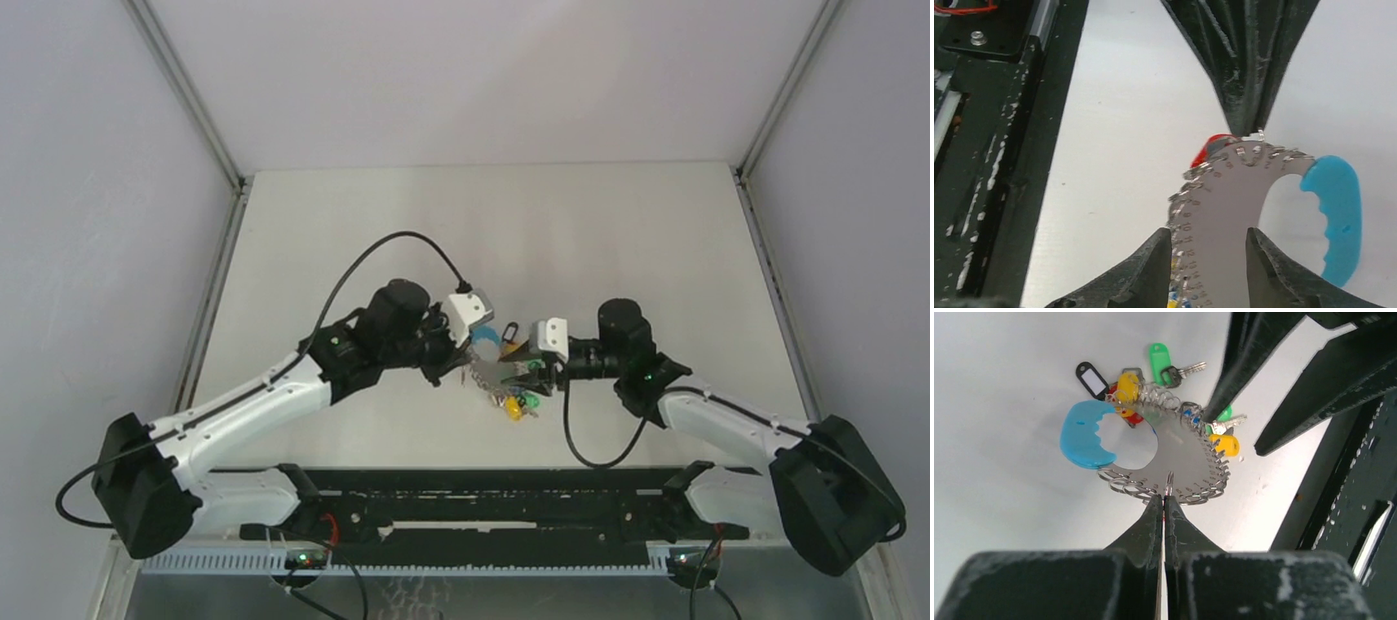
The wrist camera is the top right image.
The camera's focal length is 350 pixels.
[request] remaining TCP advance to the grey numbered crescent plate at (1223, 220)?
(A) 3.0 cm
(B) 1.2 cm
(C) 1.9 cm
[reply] (A)
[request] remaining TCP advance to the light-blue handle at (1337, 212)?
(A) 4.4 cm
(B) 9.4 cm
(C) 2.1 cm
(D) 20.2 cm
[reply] (A)
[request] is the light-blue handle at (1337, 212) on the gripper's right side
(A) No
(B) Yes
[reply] (B)
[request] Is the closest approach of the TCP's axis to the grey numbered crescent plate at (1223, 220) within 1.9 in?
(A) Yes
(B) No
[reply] (A)
